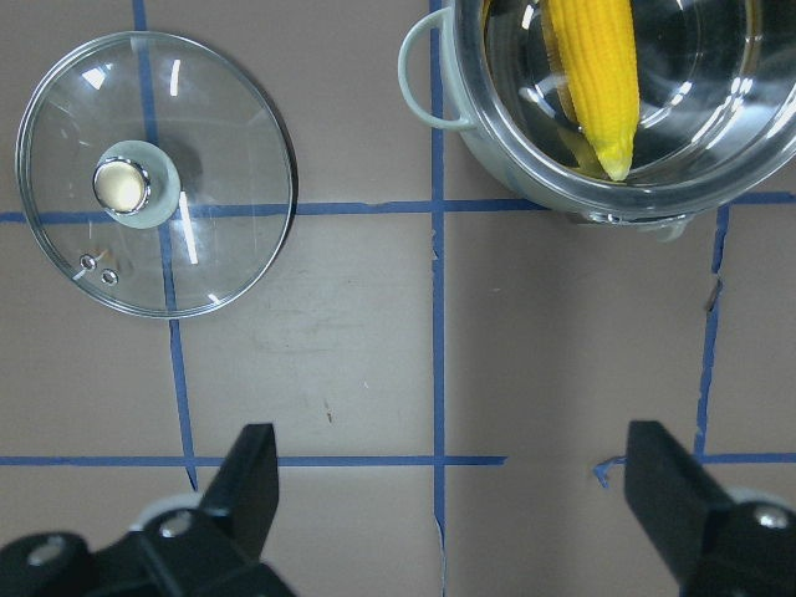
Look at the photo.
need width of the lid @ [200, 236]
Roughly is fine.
Just about 0.24 m.
